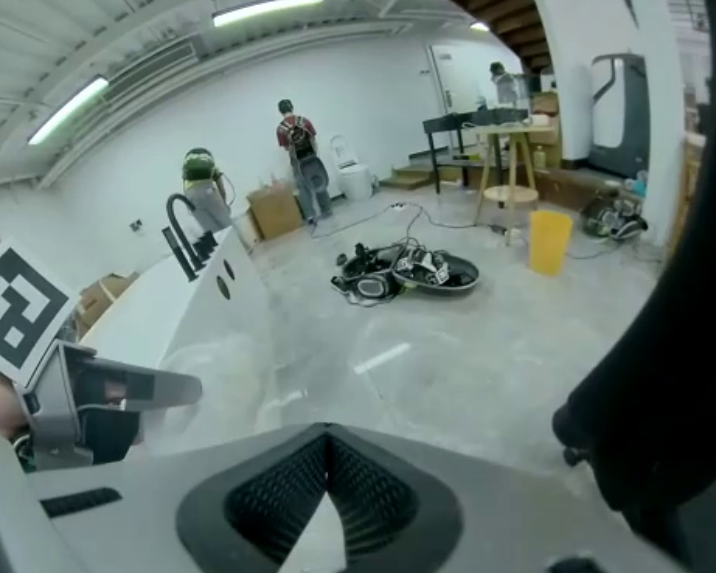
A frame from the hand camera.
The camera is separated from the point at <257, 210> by 253.3 cm.
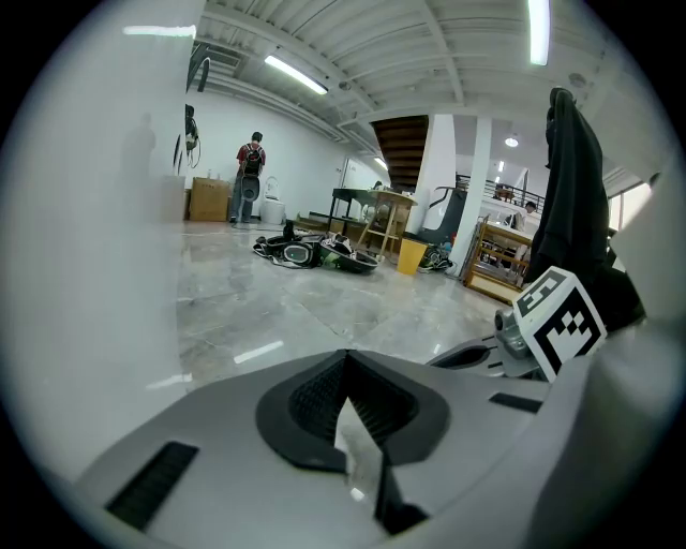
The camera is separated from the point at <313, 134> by 282.7 cm.
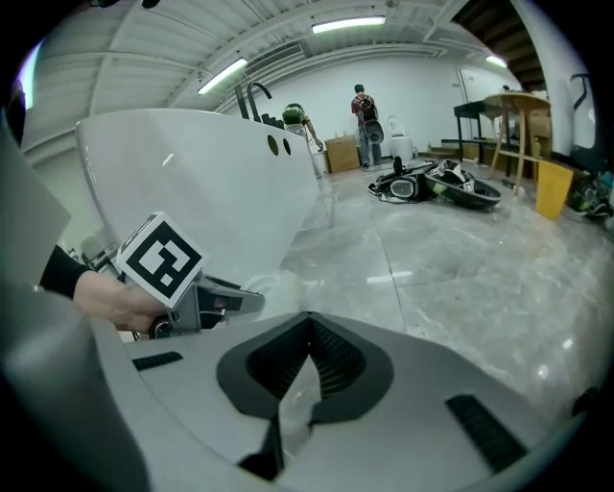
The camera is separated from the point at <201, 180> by 28.5 cm.
